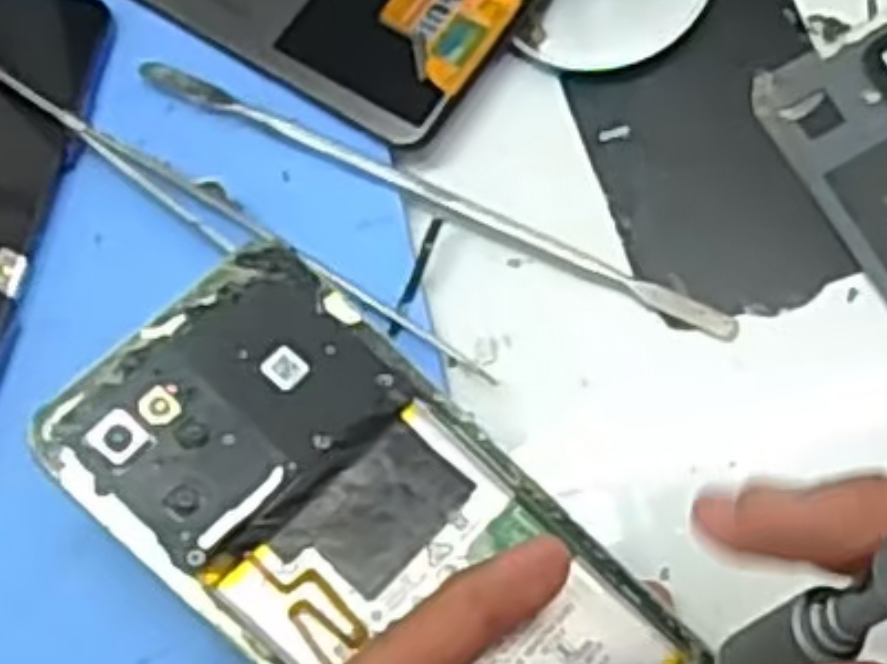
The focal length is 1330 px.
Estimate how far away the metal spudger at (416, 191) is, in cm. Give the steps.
Edges: (142, 67), (735, 337)
True span ≈ 17.1 cm
Apparent span = √((735 − 142)² + (337 − 67)²) = 652 px
Depth = focal length × true span ÷ apparent span = 1330 × 17.1 ÷ 652 = 34.9 cm
